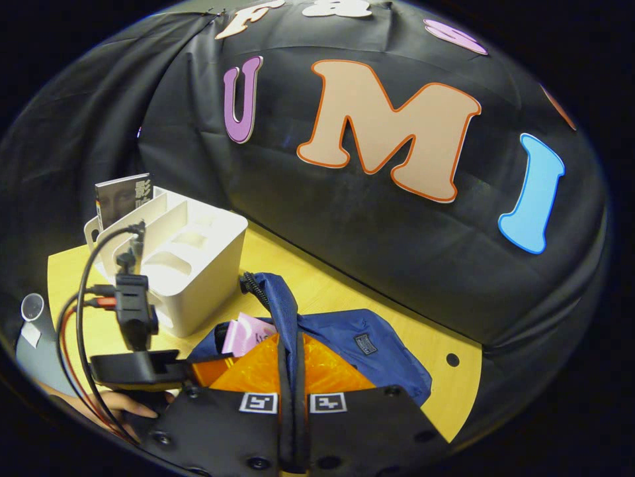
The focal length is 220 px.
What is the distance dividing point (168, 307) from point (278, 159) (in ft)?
1.480

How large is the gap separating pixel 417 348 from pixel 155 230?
0.701m

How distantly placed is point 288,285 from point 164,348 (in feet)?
1.160

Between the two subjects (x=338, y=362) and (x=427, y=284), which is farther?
(x=427, y=284)

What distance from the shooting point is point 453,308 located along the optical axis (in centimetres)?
46.7

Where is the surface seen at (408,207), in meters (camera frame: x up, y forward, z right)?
(0.075, 0.414, 0.194)

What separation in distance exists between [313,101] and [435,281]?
0.552 m

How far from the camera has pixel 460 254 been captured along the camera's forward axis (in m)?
0.398

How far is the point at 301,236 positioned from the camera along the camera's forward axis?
24.32 inches

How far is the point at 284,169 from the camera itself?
51.2 centimetres

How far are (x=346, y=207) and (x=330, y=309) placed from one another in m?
0.286

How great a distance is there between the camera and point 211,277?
0.319m

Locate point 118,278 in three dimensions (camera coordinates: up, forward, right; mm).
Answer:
(-39, 118, -171)

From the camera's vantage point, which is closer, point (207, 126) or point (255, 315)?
point (255, 315)

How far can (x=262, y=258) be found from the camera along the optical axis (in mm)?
603

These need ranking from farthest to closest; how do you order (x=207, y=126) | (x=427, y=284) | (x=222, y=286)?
(x=207, y=126) → (x=427, y=284) → (x=222, y=286)

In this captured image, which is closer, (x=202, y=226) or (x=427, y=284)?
(x=202, y=226)

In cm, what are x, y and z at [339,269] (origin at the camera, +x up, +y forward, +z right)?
(-10.8, 63.6, 6.9)

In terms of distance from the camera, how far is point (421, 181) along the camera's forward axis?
1.213 feet

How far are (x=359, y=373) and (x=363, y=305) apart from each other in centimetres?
48.1

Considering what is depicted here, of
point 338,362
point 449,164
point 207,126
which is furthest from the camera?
point 207,126

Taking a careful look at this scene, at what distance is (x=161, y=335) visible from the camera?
11.09 inches

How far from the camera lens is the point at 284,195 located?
1.841 ft
